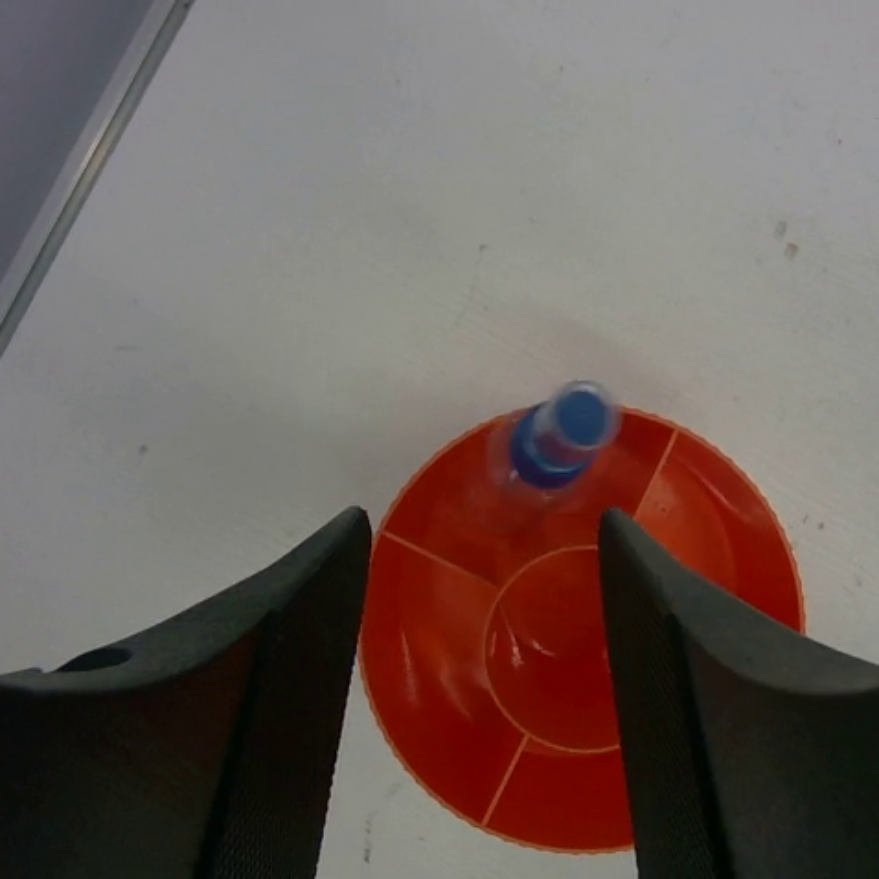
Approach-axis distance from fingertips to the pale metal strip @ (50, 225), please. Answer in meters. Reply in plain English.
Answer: That'd be 0.230m.
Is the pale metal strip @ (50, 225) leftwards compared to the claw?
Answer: yes
